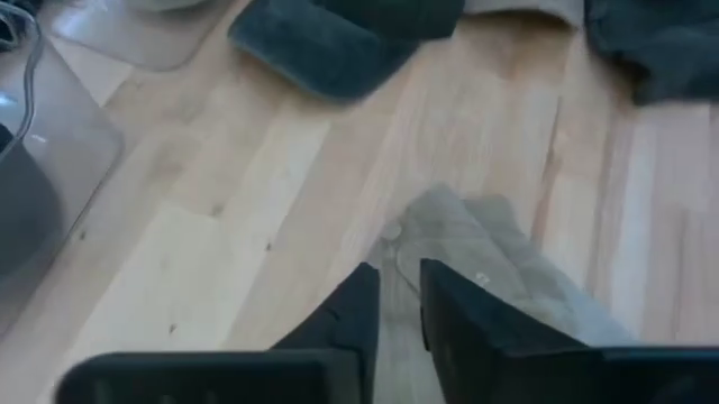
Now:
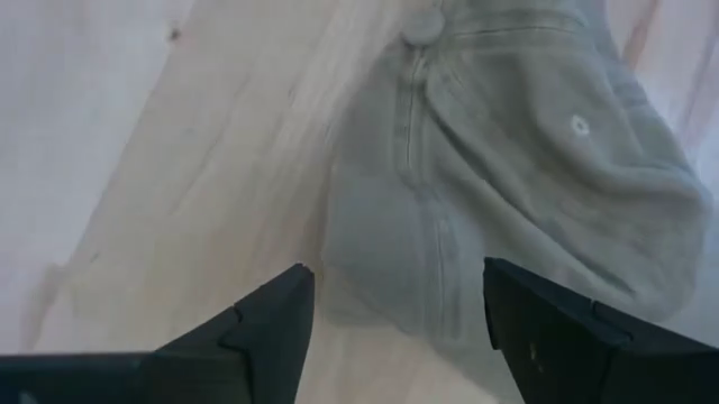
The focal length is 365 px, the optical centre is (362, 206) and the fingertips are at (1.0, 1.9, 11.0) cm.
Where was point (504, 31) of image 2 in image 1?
[433, 232]
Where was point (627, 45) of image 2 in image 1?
[534, 223]
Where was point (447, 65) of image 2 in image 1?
[407, 249]
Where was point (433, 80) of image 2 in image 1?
[400, 257]
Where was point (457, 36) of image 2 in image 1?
[411, 233]
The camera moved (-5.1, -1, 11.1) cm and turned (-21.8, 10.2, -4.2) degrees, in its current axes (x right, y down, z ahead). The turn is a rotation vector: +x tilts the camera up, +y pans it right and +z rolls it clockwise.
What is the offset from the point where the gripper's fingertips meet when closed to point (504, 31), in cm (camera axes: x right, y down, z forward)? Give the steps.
Same point in image 1: (433, 232)
Lens distortion: small
Without the rotation = (433, 232) rotated by (21.8, -10.2, 4.2) degrees = (371, 93)
Shift in x = 371 − 504 = -133 px
Pixels from centre = 371 − 362 = 9 px
Depth = (focal length × move right − pixels from centre × move ahead) / shift = (365 × (-5.1) − 9 × 11.1) / (-133) = (-1861.5 − 99.9) / (-133) = -1961.4 / (-133) = 14.7 cm
Right of the camera = (x − centre x) × depth / focal length = (504 − 362) × 14.7 / 365 = 5.7 cm
Down from the camera = (y − centre y) × depth / focal length = (31 − 206) × 14.7 / 365 = -7.0 cm
Offset = (right, down, depth) − fingertips = (5.7, -7.0, 14.7) − (1.0, 1.9, 11.0) = (4.7, -8.9, 3.7) cm
Is that point where the fingertips would close? no
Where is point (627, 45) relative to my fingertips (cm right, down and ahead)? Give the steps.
Same point in image 1: (534, 223)
Lens distortion: small
Without the rotation = (534, 223) rotated by (21.8, -10.2, 4.2) degrees = (469, 93)
Shift in x = 469 − 627 = -158 px
Pixels from centre = 469 − 362 = 107 px
Depth = (focal length × move right − pixels from centre × move ahead) / shift = (365 × (-5.1) − 107 × 11.1) / (-158) = (-1861.5 − 1187.7) / (-158) = -3049.2 / (-158) = 19.3 cm
Right of the camera ≈ 14.2 cm
Down from the camera ≈ -8.6 cm
Offset = (right, down, depth) − fingertips = (14.2, -8.6, 19.3) − (1.0, 1.9, 11.0) = (13.2, -10.5, 8.3) cm
Is that point where the fingertips would close? no
